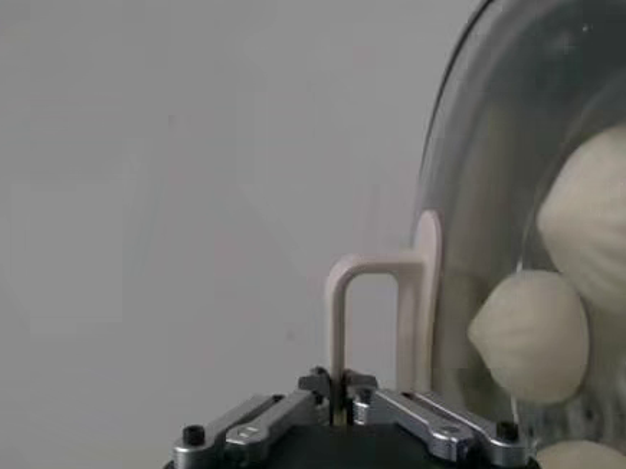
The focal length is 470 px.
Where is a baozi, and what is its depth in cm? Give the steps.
Position in the image: (528, 325)
Opposite edges: (489, 367), (582, 309)
Span in pixels = sqrt((582 - 489)**2 + (367 - 309)**2) = 110 px
Real span ~ 6.1 cm
Depth = focal length * real span / span in pixels = 470 * 6.1 / 110 = 26.1 cm
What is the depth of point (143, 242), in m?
0.506
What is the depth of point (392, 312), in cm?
51.6
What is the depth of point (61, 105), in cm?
49.4
